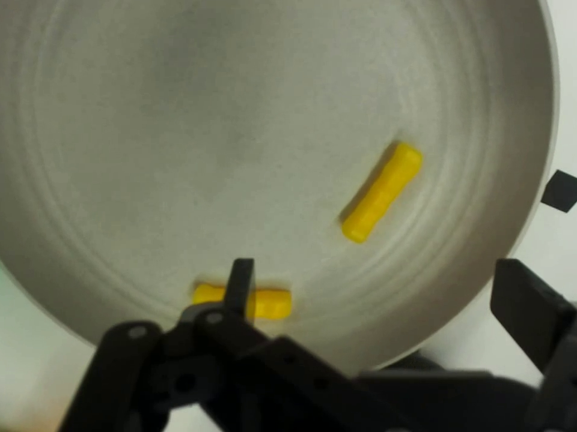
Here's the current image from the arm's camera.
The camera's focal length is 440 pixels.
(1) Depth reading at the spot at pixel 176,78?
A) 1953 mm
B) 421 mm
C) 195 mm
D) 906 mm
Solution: C
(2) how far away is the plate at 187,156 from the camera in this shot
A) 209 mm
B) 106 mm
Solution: A
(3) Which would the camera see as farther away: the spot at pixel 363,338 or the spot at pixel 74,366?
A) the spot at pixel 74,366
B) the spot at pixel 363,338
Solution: A
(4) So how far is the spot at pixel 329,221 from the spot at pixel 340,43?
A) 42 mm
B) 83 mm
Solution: B
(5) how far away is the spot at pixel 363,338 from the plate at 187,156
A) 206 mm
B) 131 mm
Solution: B
